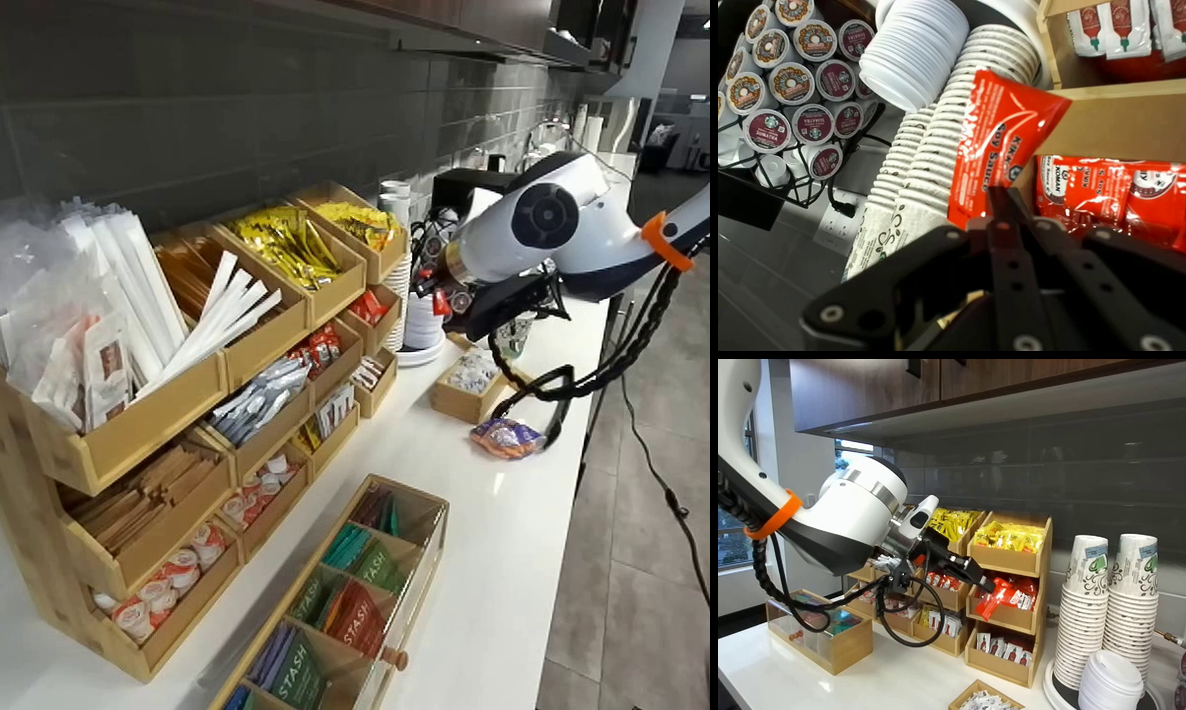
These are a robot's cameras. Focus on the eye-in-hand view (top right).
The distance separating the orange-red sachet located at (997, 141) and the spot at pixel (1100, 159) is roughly 124 millimeters.
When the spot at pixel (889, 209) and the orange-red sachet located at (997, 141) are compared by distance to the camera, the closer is the orange-red sachet located at (997, 141).
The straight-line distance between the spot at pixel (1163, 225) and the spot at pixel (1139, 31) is 170 millimeters.
